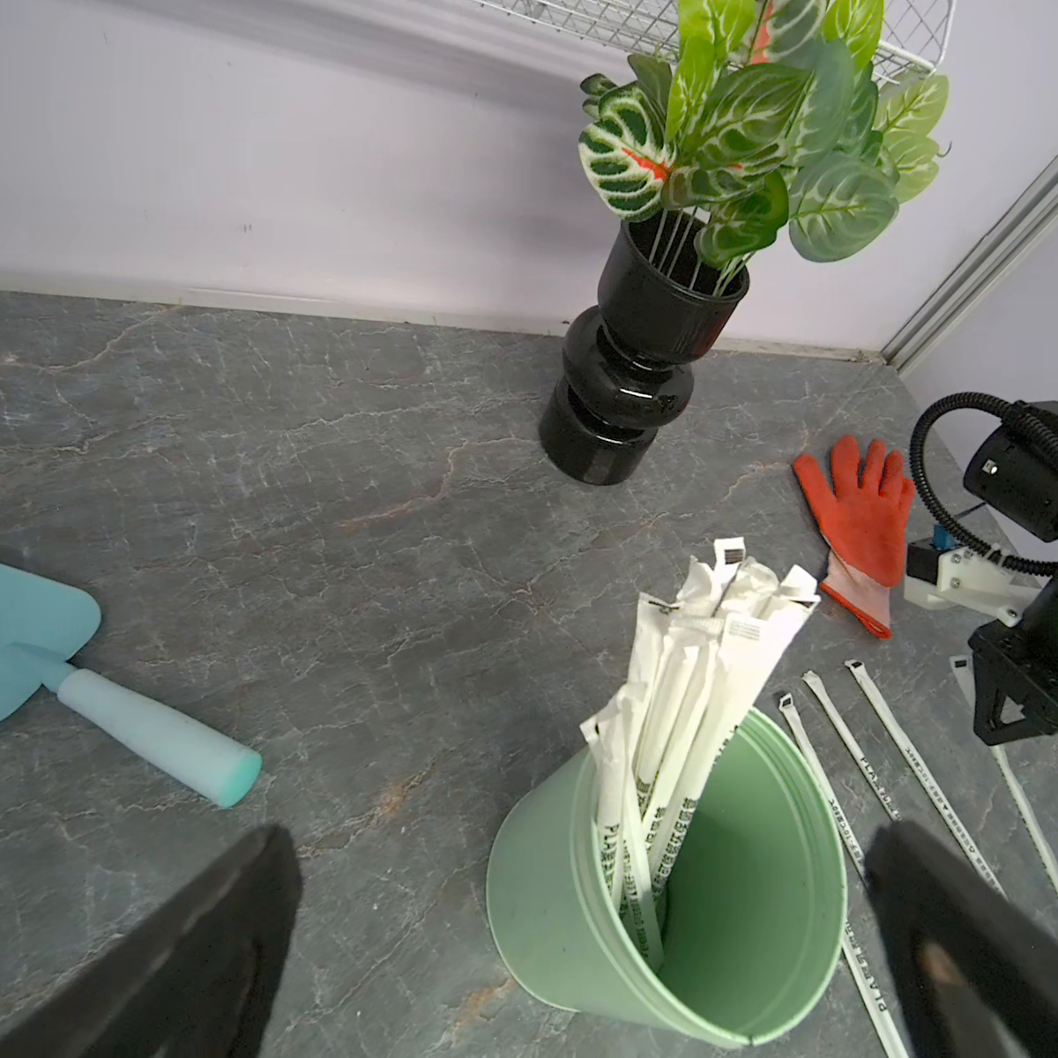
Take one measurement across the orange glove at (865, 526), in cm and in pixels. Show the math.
Real size: about 20.8 cm
Edge pixels: (844, 436), (891, 637)
Apparent size = sqrt((891 - 844)^2 + (637 - 436)^2) = 206 px
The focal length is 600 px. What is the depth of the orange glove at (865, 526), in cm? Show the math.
Distance from the camera = focal length * real size / apparent size = 600 * 20.8 / 206 = 60.6 cm
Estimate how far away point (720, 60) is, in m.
0.259
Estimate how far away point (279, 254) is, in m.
0.476
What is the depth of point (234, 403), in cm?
41.9
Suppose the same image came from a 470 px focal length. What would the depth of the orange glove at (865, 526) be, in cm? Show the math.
Distance from the camera = focal length * real size / apparent size = 470 * 20.8 / 206 = 47.5 cm
